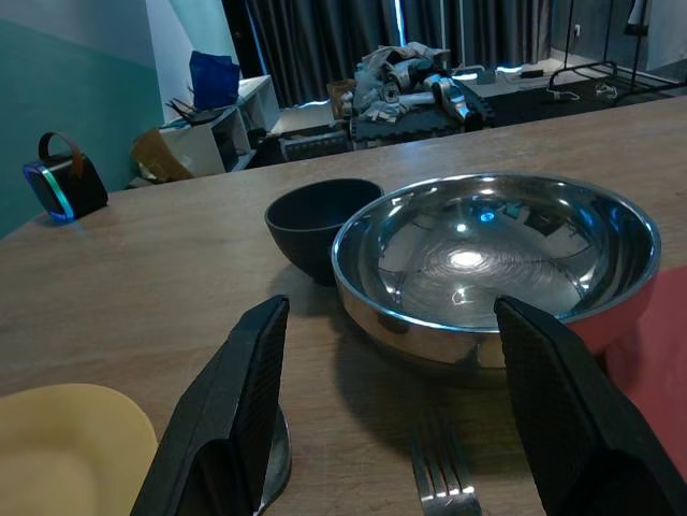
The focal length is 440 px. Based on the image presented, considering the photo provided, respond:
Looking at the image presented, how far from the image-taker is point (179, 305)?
0.351m

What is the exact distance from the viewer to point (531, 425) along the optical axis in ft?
0.286

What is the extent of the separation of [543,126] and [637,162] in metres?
0.175

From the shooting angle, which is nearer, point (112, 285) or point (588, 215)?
point (588, 215)

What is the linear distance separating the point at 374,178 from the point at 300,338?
278 mm

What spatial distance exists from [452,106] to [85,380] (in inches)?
56.64

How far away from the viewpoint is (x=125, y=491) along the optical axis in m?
0.205

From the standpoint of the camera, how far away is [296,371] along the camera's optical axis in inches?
10.13

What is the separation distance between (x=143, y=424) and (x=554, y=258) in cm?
24.6

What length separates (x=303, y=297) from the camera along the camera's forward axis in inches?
12.83

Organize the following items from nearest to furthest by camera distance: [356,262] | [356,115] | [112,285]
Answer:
[356,262] → [112,285] → [356,115]

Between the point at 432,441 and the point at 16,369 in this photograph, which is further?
the point at 16,369

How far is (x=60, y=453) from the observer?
0.233 m

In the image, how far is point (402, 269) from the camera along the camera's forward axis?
0.271m

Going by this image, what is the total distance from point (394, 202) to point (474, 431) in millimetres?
144

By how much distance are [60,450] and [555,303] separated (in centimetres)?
27.6

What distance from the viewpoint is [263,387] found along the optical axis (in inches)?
3.13

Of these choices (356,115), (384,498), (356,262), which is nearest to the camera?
(384,498)

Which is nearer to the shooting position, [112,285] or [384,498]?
[384,498]

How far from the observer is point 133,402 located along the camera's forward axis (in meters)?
0.251

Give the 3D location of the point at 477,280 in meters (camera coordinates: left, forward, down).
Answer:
(-0.080, 0.262, 0.015)

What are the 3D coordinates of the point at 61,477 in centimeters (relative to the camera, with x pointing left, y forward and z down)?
(14.2, 22.1, 11.2)

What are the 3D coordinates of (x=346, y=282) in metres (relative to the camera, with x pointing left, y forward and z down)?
(-0.001, 0.210, 0.013)
